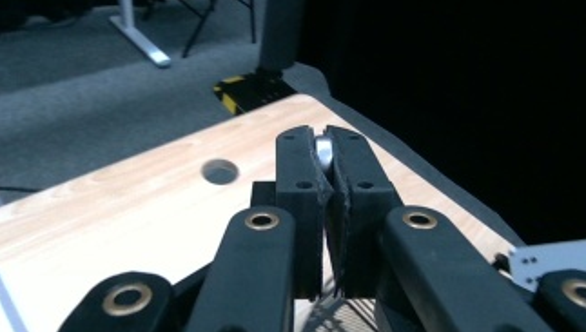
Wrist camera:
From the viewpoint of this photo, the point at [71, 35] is one hundred ninety-two centimetres away.
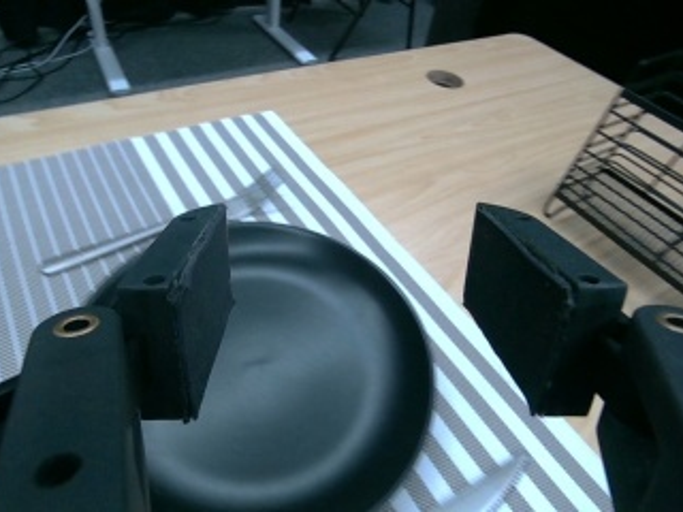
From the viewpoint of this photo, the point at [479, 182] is forty-six centimetres away.
